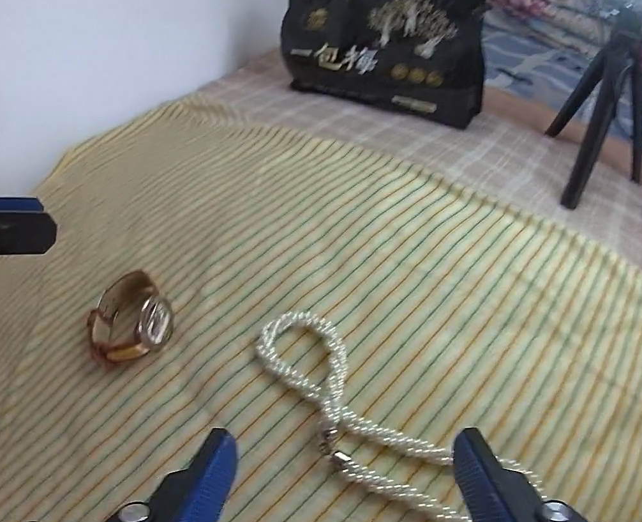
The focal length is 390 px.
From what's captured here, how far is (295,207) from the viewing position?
28.9cm

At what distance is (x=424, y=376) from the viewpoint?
0.609ft

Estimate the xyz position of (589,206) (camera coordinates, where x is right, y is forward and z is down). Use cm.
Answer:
(22.8, 28.2, -5.8)

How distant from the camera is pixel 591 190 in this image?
299mm

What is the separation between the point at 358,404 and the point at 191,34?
0.52m

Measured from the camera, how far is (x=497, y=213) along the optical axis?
274mm

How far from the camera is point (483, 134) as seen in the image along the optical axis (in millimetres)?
365

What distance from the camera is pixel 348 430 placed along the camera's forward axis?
170 mm

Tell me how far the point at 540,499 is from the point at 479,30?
0.39m

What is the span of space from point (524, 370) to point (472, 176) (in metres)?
0.18

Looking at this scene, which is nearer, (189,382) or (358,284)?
(189,382)

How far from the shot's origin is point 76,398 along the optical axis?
0.641ft

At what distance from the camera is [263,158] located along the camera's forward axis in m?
0.34

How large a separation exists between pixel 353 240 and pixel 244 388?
0.12 metres

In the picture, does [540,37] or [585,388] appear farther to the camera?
[540,37]

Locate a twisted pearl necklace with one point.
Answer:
(353, 418)

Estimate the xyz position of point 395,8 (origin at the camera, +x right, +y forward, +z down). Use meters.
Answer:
(0.070, 0.345, -0.268)

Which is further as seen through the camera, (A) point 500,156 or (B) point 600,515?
(A) point 500,156
